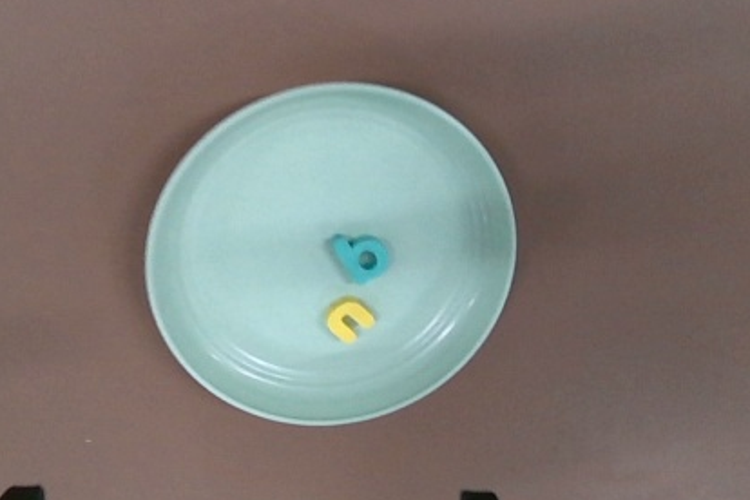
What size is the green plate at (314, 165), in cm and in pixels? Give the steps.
True span ≈ 19.7 cm
Opposite edges: (147, 253), (513, 253)
Span in pixels = 513 − 147 = 366 px
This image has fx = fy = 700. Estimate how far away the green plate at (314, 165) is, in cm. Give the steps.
Distance from the camera = focal length × true span / span in pixels = 700 × 19.7 / 366 = 37.7 cm
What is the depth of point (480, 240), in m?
0.389
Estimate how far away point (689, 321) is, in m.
0.444
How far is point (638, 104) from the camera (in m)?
0.384
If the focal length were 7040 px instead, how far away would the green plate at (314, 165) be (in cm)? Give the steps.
Distance from the camera = focal length × true span / span in pixels = 7040 × 19.7 / 366 = 378.9 cm
